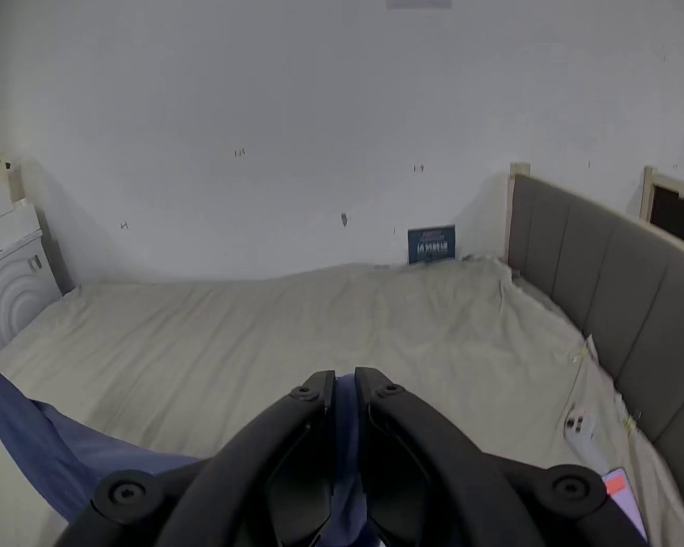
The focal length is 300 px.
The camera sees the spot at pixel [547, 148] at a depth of 0.857m.
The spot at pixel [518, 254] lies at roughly 0.832m from the camera.
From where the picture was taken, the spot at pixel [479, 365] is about 0.555m away.
